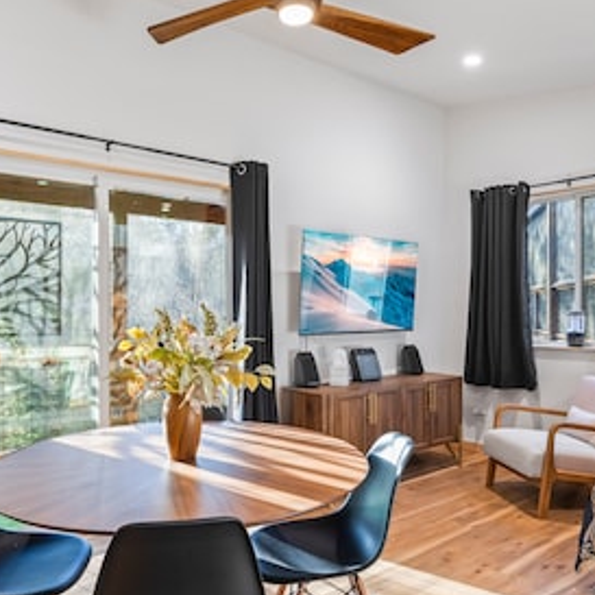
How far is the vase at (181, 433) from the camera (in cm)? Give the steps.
Edges: (185, 397), (177, 462)
True size ≈ 22.6 cm
Size in the image = sqrt((185 - 177)^2 + (462 - 397)^2) = 65 px
Focal length ≈ 630 px
Depth = focal length * true size / size in the image = 630 * 22.6 / 65 = 219.0 cm
